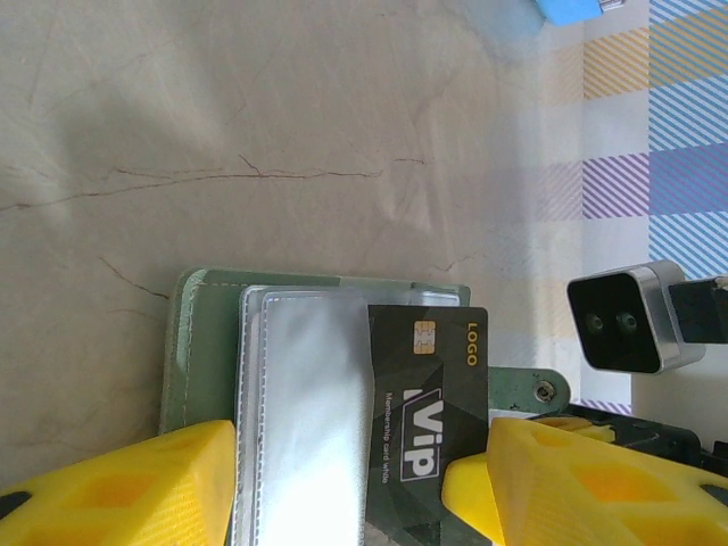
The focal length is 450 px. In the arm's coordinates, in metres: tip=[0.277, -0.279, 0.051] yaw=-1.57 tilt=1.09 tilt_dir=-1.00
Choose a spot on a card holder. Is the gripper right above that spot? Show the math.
Card holder: at (307, 374)
Spot straight below the gripper: (282, 428)
Gap right in the picture: about 0.009 m
Gap up in the picture: about 0.011 m
Picture right, in the arm's axes = (cos(yaw), sin(yaw)) = (cos(-1.57), sin(-1.57)) = (0.001, -1.000)
Picture up, in the arm's axes = (-sin(yaw), cos(yaw)) = (1.000, 0.001)
Move = gap right * picture right + gap up * picture up = 0.009 * (0.001, -1.000) + 0.011 * (1.000, 0.001) = (0.011, -0.009) m
New position = tip + move = (0.277, -0.279) + (0.011, -0.009) = (0.288, -0.288) m
Distance to move = sqrt(0.011^2 + (-0.009)^2) = 0.014 m
Lined up (within 0.02 m)? 0.014 < 0.02, so yes
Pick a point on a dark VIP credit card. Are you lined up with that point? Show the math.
Dark VIP credit card: at (428, 349)
Spot straight below the gripper: (282, 428)
Gap right in the picture: about 0.058 m
Gap up in the picture: about 0.012 m
Picture right, in the arm's axes = (cos(yaw), sin(yaw)) = (cos(-1.57), sin(-1.57)) = (0.001, -1.000)
Picture up, in the arm's axes = (-sin(yaw), cos(yaw)) = (1.000, 0.001)
Move = gap right * picture right + gap up * picture up = 0.058 * (0.001, -1.000) + 0.012 * (1.000, 0.001) = (0.012, -0.058) m
New position = tip + move = (0.277, -0.279) + (0.012, -0.058) = (0.289, -0.337) m
Distance to move = sqrt(0.012^2 + (-0.058)^2) = 0.059 m
Lined up (within 0.02 m)? 0.059 >= 0.02, so no
